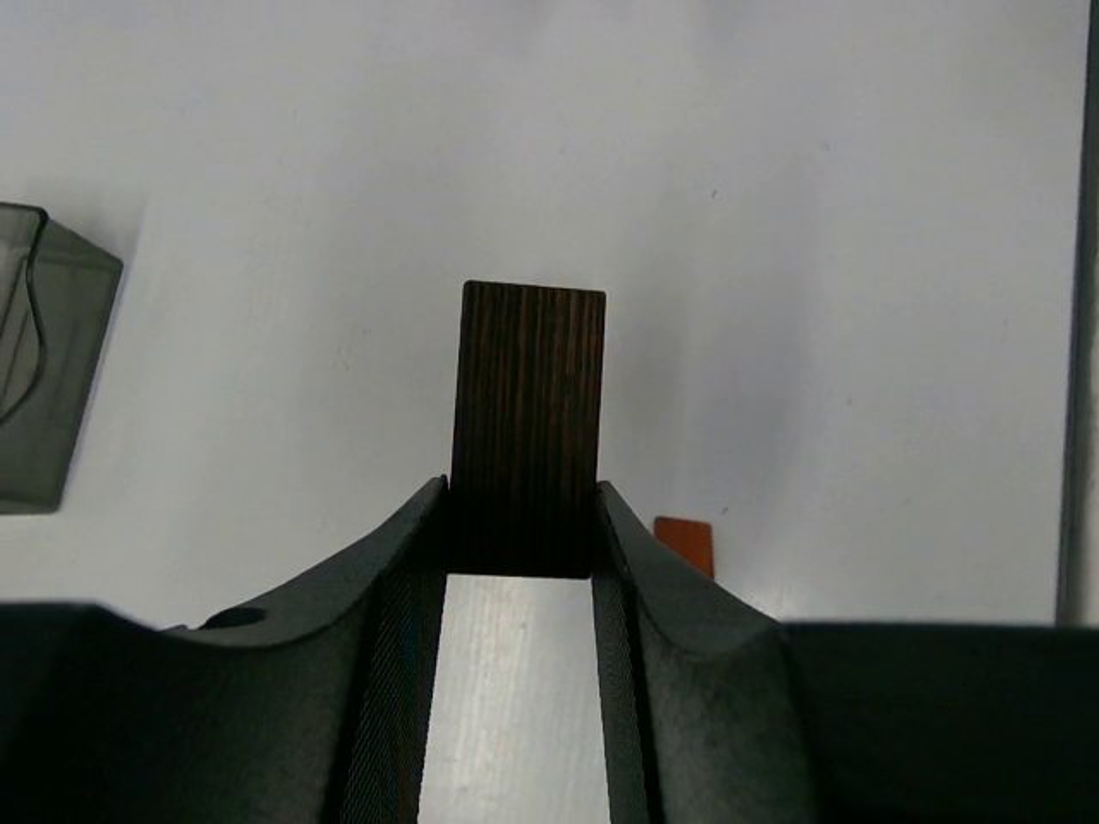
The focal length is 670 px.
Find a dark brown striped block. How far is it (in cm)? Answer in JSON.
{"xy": [533, 339], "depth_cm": 13.9}
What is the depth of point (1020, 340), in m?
0.351
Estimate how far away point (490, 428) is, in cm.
13.7
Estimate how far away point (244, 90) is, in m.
0.409
